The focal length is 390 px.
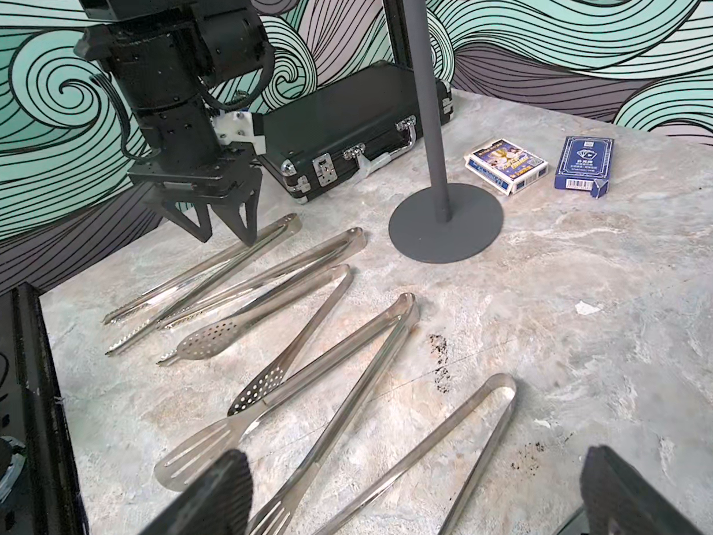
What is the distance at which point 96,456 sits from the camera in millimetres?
402

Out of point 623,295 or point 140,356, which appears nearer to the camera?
point 623,295

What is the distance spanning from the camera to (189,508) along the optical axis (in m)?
0.084

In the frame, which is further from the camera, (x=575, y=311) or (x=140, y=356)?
(x=140, y=356)

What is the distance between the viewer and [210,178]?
1.244 ft

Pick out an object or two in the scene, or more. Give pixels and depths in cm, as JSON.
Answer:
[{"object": "case", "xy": [353, 125], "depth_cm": 59.2}, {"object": "card boxes", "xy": [503, 166], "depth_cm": 50.2}]

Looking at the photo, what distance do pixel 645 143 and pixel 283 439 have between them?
569 mm

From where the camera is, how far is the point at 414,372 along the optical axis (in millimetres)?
358

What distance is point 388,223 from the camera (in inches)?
20.11

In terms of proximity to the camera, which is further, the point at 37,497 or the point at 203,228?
the point at 203,228

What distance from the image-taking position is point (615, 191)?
0.442m

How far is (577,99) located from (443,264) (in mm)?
374

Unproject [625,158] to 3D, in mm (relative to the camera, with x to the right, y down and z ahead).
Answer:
(365, -138, 477)

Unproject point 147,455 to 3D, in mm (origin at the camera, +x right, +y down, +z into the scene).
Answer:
(-182, 155, 385)

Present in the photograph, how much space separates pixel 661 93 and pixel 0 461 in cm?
80.4

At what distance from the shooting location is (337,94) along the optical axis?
680 mm

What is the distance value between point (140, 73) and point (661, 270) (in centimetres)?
49.7

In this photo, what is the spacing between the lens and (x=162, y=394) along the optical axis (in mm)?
430
